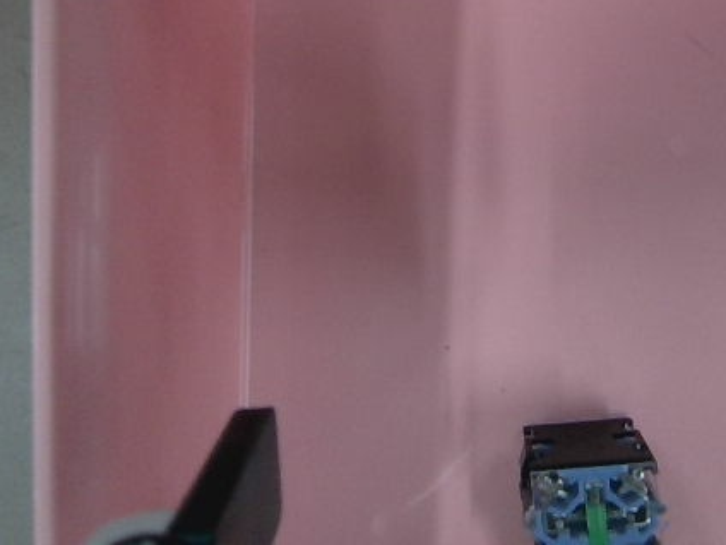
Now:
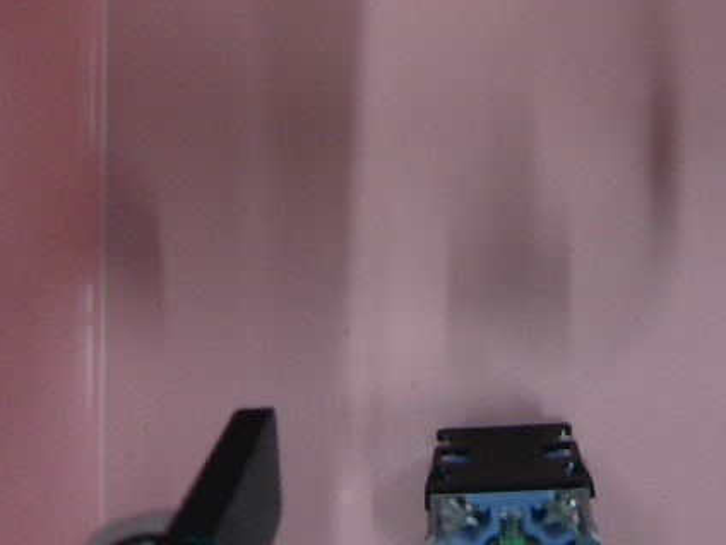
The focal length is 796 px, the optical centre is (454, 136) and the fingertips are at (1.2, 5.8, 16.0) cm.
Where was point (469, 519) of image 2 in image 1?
[560, 492]
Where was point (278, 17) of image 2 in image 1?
[388, 96]
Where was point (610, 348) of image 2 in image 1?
[661, 355]
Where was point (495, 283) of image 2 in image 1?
[564, 306]
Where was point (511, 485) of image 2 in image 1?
[593, 462]
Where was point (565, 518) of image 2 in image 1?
[637, 487]
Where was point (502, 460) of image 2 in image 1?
[582, 444]
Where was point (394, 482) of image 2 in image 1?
[489, 470]
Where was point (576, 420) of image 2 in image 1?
[635, 415]
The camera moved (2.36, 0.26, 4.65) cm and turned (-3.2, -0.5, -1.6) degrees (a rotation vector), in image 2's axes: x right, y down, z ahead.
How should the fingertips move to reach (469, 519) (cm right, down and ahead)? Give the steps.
Match in image 1: (560, 492)
Lens distortion: small
With the camera's turn undone = (560, 492) rotated by (3.2, 0.5, 1.6) degrees = (555, 443)
Parallax in x = 555 − 469 = 86 px
Pixels from centre = 555 − 454 = 101 px
Depth = (focal length × move right − pixels from centre × move ahead) / parallax = (796 × 2.36 − 101 × 4.65) / 86 = (1878.56 − 469.65) / 86 = 1408.91 / 86 = 16.4 cm
Right of the camera = (x − centre x) × depth / focal length = (469 − 454) × 16.4 / 796 = 0.3 cm
Down from the camera = (y − centre y) × depth / focal length = (519 − 136) × 16.4 / 796 = 7.9 cm
From the fingertips = (right, down, depth) − fingertips = (0.3, 7.9, 16.4) − (1.2, 5.8, 16.0) = (-0.9, 2.1, 0.4) cm
If I closed now, would that point be between the fingertips? no
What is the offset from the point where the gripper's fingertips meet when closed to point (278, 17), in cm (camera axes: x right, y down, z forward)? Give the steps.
Match in image 1: (388, 96)
Lens distortion: small
With the camera's turn undone = (388, 96) rotated by (3.2, 0.5, 1.6) degrees = (396, 50)
Parallax in x = 396 − 278 = 118 px
Pixels from centre = 396 − 454 = -58 px
Depth = (focal length × move right − pixels from centre × move ahead) / parallax = (796 × 2.36 − (-58) × 4.65) / 118 = (1878.56 − (-269.7)) / 118 = 2148.26 / 118 = 18.2 cm
Right of the camera = (x − centre x) × depth / focal length = (278 − 454) × 18.2 / 796 = -4.0 cm
Down from the camera = (y − centre y) × depth / focal length = (17 − 136) × 18.2 / 796 = -2.7 cm
From the fingertips = (right, down, depth) − fingertips = (-4.0, -2.7, 18.2) − (1.2, 5.8, 16.0) = (-5.2, -8.5, 2.2) cm
If I closed now, would that point be between the fingertips? no
